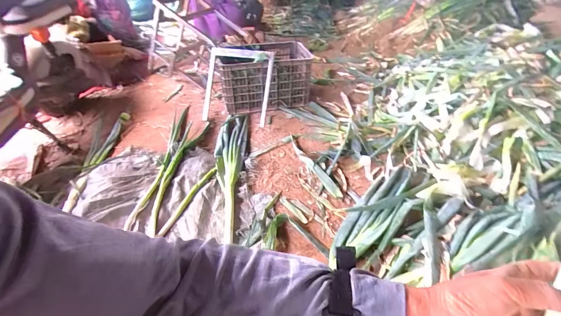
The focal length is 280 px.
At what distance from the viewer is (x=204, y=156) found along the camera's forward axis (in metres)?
1.260

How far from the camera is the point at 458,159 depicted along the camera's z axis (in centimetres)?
120.6

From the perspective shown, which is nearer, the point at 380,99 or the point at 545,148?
the point at 545,148

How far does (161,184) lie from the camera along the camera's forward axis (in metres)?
1.142

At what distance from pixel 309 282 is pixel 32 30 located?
1558 millimetres

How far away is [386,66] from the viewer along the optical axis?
79.88 inches

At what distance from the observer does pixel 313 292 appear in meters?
0.277

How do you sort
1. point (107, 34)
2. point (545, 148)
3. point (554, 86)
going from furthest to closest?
1. point (107, 34)
2. point (554, 86)
3. point (545, 148)

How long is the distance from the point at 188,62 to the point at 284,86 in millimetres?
964

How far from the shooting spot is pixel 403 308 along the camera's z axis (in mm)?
258

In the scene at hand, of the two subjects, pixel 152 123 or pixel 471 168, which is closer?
pixel 471 168

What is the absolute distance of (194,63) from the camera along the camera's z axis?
2089 millimetres

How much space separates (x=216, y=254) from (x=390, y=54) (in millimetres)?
2416

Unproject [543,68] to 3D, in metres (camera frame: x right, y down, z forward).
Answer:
(1.346, -0.456, 1.432)

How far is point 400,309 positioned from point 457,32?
8.378ft

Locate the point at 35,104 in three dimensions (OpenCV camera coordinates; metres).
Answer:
(-1.064, -0.232, 1.213)

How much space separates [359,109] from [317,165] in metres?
0.583

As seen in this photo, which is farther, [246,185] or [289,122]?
[289,122]

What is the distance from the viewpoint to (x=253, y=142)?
4.616ft

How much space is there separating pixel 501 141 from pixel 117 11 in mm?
2497

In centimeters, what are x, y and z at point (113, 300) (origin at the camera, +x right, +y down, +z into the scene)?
(-13.3, 11.4, 22.3)

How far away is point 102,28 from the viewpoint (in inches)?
72.41

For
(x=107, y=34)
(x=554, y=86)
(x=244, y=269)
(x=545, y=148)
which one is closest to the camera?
(x=244, y=269)
